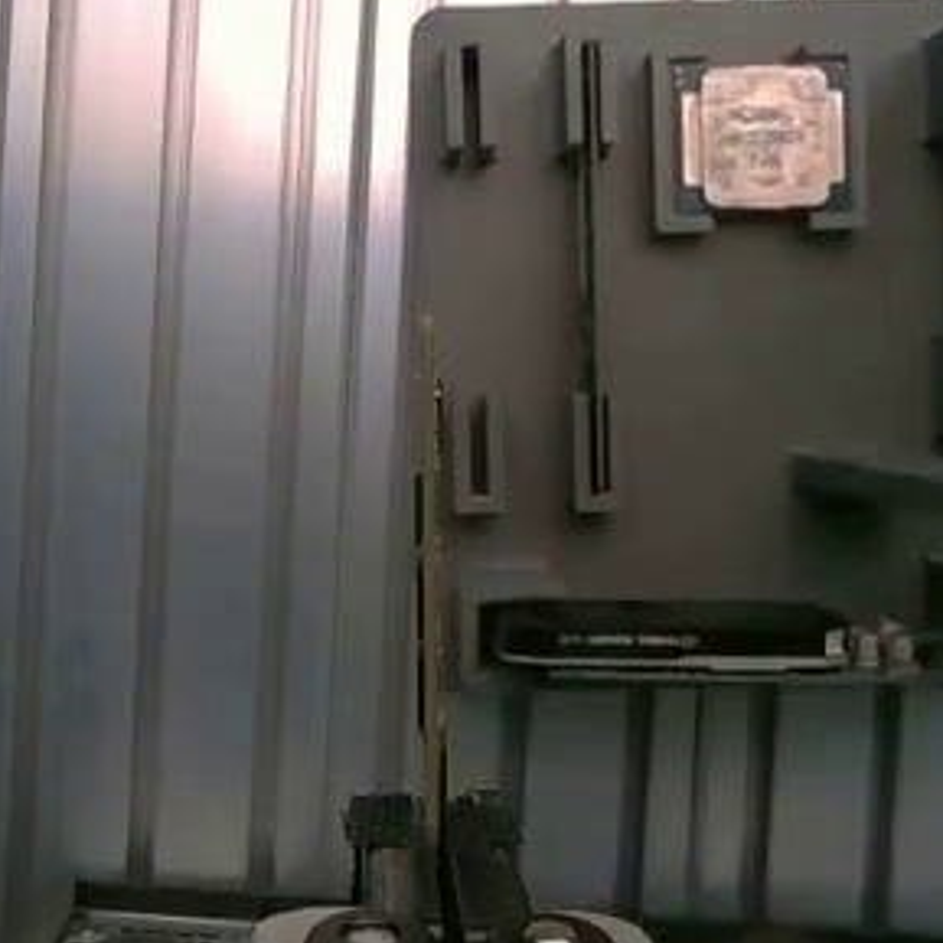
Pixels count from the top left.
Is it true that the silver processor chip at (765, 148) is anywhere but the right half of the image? no
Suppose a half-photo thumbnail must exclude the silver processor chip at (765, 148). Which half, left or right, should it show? left
